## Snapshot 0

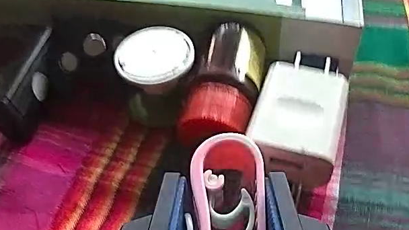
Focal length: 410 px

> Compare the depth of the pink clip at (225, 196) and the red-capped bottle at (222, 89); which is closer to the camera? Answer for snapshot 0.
pink clip
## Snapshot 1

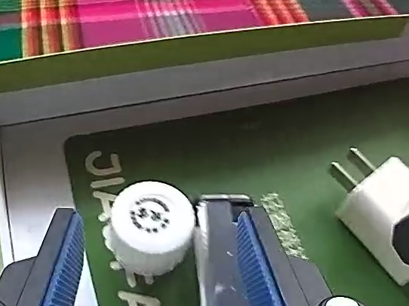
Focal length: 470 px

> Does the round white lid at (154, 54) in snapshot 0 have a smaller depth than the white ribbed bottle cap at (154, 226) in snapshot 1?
No
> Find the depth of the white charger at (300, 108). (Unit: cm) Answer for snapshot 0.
14.7
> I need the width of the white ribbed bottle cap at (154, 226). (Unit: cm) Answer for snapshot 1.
3.0
